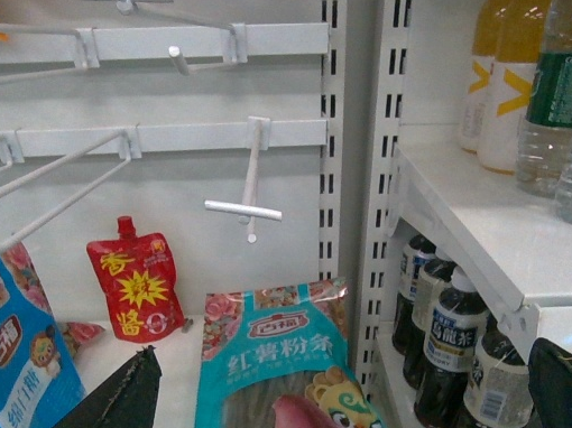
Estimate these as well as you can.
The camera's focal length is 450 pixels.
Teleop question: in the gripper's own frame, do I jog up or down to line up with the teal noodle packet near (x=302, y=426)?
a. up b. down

b

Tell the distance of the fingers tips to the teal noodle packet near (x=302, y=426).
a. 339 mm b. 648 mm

a

